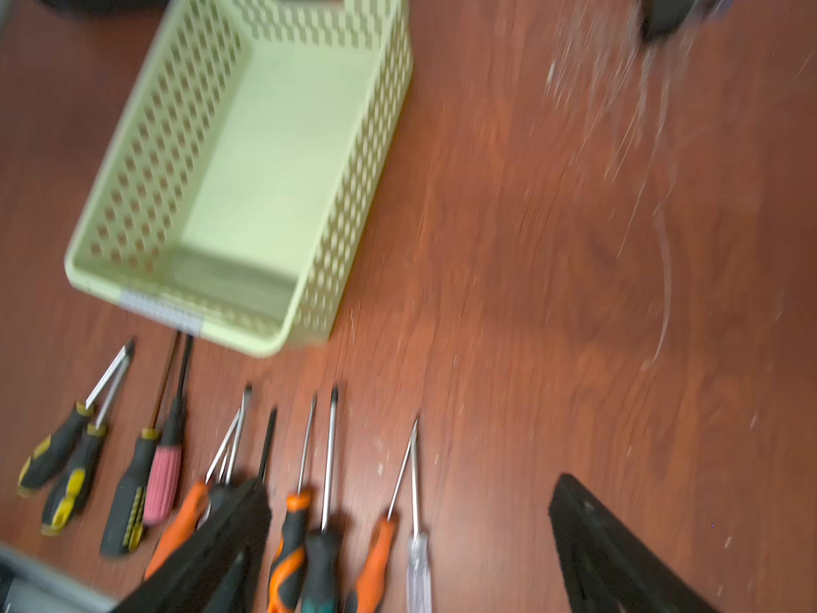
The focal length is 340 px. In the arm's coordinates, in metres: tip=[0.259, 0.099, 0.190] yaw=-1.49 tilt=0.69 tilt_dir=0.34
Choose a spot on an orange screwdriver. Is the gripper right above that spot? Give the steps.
Orange screwdriver: pixel (365, 588)
Where the gripper would land: (465, 420)
Offset right in the image: about -0.073 m
Offset up in the image: about -0.110 m
Image right, in the arm's axes = (cos(yaw), sin(yaw)) = (cos(-1.49), sin(-1.49)) = (0.081, -0.997)
Image up, in the arm's axes = (-sin(yaw), cos(yaw)) = (0.997, 0.081)
Move = offset right * image right + offset up * image up = -0.073 * (0.081, -0.997) + (-0.110) * (0.997, 0.081) = (-0.116, 0.064) m
New position = tip + move = (0.259, 0.099) + (-0.116, 0.064) = (0.143, 0.163) m
Distance to move = sqrt((-0.116)^2 + 0.064^2) = 0.132 m
Lined up (within 0.02 m)? 0.132 >= 0.02, so no
